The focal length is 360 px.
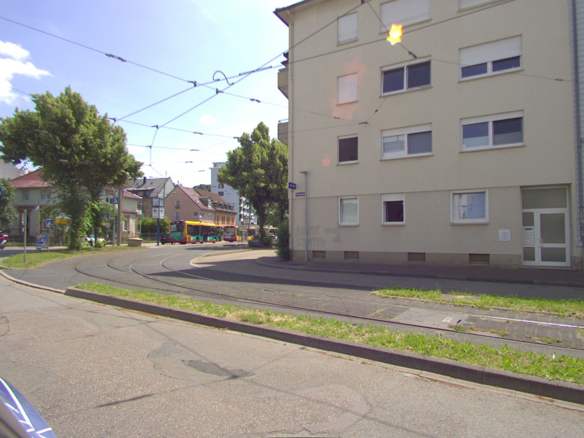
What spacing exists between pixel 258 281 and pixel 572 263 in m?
12.0

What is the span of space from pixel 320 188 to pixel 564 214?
34.3 ft

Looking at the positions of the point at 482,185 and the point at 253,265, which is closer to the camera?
the point at 482,185

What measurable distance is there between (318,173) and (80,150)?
1771 cm

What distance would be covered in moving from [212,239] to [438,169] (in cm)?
4606

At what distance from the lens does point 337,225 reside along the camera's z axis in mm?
18182

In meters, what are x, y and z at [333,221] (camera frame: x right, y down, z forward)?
(2.08, 0.09, 18.29)

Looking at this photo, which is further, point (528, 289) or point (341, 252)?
point (341, 252)

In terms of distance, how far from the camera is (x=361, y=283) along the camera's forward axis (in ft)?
38.9

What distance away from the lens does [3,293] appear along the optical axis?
32.1 feet

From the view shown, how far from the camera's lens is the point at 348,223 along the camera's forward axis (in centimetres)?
1812

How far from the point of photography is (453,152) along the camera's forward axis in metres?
15.5

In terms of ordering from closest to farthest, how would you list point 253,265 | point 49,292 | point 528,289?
point 49,292 → point 528,289 → point 253,265

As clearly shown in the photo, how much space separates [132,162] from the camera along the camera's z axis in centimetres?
3559

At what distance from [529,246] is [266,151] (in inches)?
1245

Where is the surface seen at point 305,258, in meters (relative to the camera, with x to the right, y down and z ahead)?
(0.71, 1.97, 18.71)

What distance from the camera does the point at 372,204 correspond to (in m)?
17.2

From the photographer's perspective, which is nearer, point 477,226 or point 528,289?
point 528,289

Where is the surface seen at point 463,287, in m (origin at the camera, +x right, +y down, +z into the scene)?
(5.39, 2.07, 11.24)

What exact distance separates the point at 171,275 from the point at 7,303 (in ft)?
20.2

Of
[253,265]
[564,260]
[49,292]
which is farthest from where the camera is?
[253,265]

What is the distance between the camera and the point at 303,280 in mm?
12492

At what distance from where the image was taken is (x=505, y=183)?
14.4m
